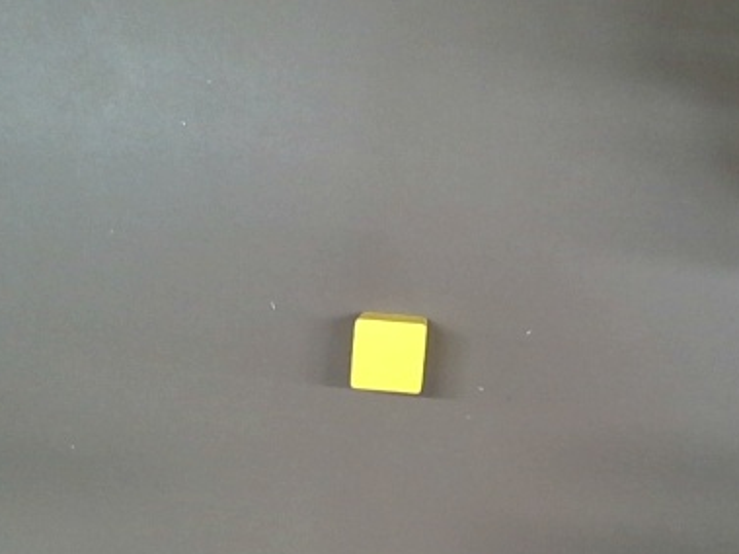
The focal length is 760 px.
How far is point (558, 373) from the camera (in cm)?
57.2
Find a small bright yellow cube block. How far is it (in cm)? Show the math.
Position in the image: (390, 342)
Endpoints: (385, 392), (392, 314)
Size in pixels = sqrt((392 - 385)^2 + (392 - 314)^2) = 78 px
Real size ≈ 5.4 cm
Depth = focal length * real size / size in pixels = 760 * 5.4 / 78 = 52.6 cm
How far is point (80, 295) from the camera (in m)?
0.564
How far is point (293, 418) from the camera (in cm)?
58.0
